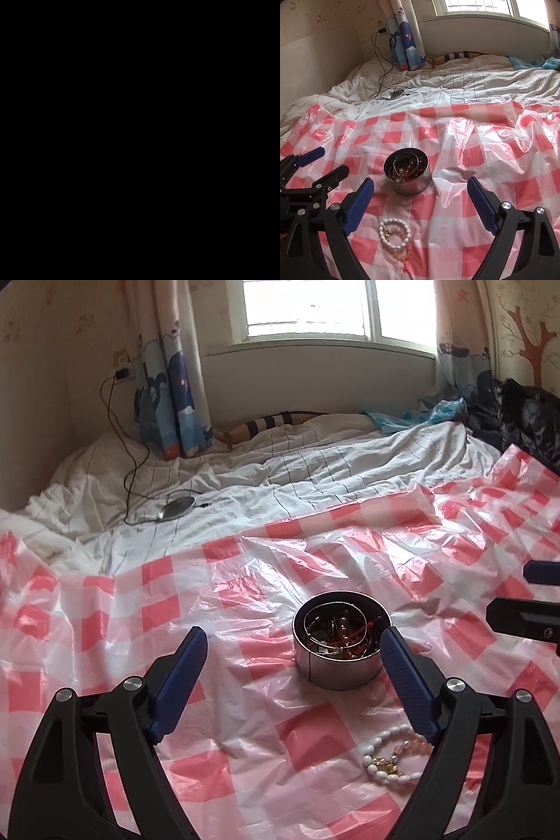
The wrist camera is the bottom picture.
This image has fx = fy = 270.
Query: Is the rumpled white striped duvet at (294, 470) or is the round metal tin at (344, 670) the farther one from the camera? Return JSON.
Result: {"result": "rumpled white striped duvet"}
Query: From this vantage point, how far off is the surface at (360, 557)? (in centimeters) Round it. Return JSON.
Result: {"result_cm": 37}
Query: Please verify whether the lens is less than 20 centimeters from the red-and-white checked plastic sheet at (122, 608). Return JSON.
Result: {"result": false}
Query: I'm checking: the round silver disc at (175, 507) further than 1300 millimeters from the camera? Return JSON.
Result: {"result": false}
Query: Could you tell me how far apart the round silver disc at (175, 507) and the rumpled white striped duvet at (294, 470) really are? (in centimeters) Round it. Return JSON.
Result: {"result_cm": 33}
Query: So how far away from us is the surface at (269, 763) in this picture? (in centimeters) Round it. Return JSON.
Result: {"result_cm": 18}
